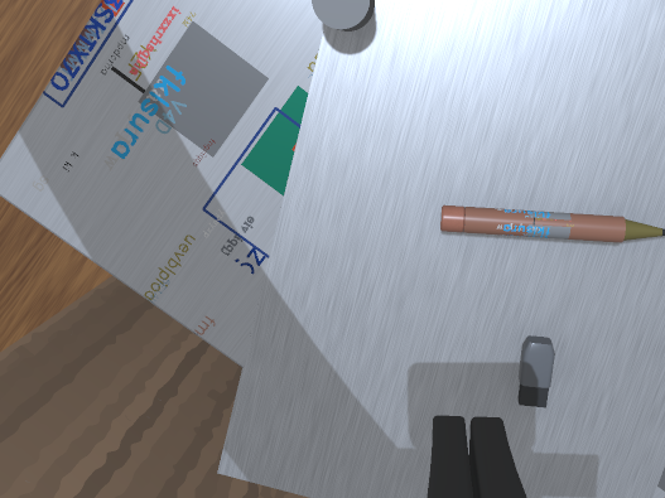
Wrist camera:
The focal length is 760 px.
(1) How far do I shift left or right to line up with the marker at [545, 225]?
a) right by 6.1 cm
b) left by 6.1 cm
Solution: a
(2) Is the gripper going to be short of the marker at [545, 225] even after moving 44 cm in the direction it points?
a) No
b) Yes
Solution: a
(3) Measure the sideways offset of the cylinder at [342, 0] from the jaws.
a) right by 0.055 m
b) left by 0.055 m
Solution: b
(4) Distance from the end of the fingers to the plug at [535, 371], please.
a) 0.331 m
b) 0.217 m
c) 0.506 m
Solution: a
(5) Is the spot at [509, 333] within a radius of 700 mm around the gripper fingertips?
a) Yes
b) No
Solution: a
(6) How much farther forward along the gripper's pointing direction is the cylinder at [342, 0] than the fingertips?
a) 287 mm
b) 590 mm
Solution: a
